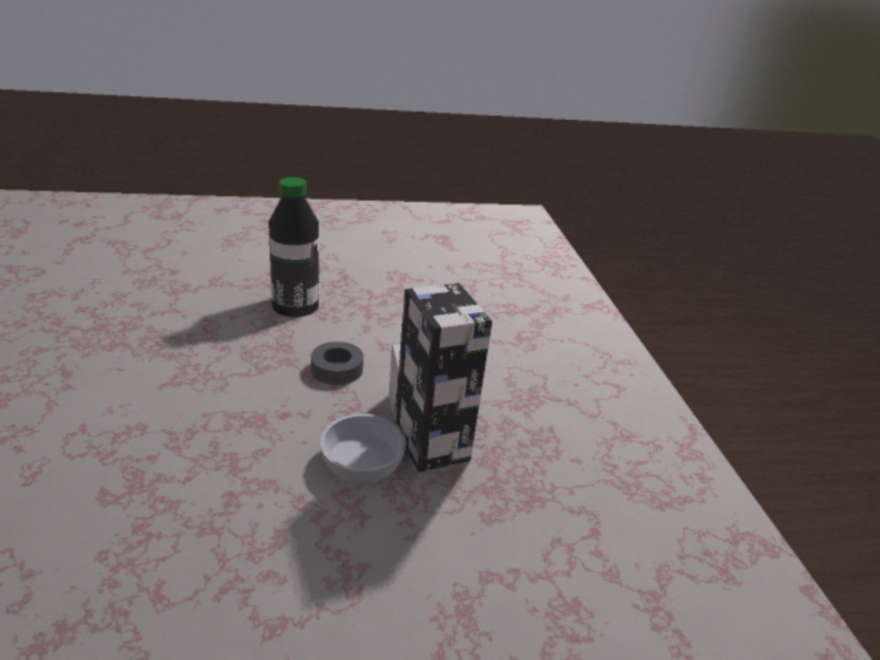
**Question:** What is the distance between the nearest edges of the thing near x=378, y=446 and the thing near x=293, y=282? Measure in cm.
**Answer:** 23

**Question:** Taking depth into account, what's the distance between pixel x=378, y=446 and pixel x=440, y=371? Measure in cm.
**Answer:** 12

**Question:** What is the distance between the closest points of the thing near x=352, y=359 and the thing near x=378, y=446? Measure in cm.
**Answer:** 8

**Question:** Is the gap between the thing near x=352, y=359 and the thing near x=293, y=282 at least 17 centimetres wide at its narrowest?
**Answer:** no

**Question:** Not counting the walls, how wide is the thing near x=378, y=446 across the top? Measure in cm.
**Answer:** 7

